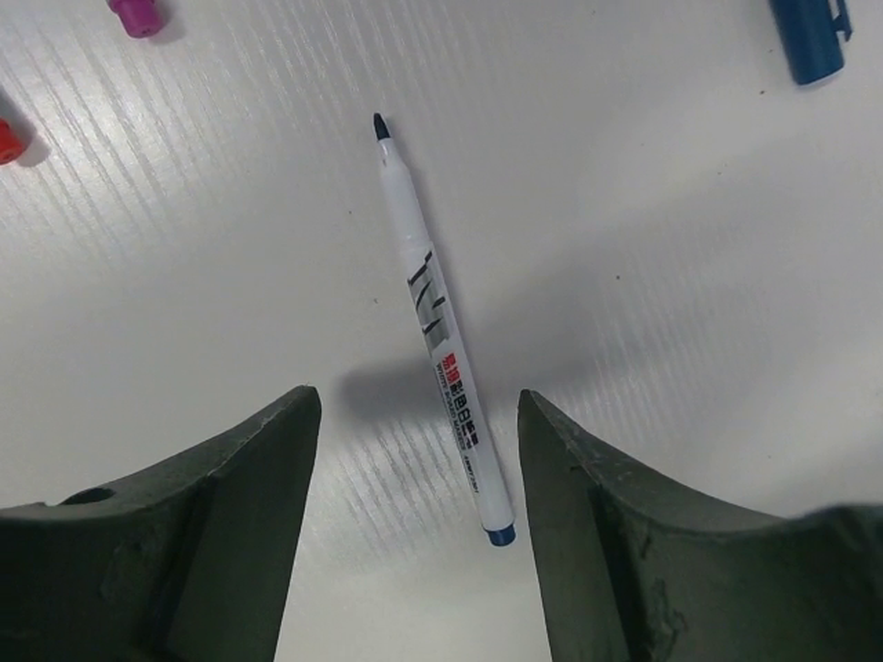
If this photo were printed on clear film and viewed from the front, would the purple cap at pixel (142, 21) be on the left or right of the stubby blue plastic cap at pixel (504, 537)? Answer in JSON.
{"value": "left"}
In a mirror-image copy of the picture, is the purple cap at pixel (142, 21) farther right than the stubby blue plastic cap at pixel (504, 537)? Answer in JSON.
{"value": "yes"}
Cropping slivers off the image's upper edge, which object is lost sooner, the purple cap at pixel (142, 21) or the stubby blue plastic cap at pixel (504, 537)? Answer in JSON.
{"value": "the purple cap"}
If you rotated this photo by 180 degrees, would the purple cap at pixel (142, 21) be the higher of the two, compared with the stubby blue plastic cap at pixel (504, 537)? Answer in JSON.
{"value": "no"}
